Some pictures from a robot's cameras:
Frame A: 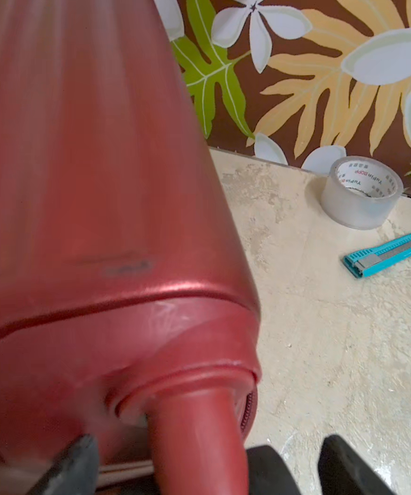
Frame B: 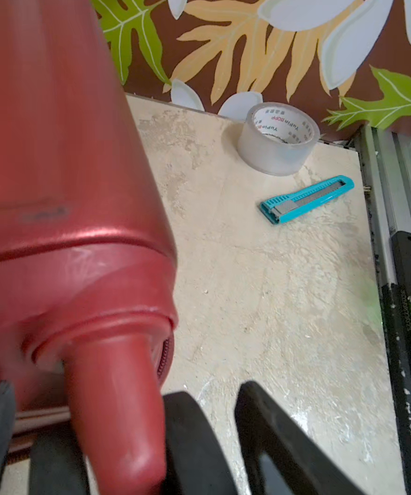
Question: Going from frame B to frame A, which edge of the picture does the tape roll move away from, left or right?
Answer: left

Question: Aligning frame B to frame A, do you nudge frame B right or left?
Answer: right

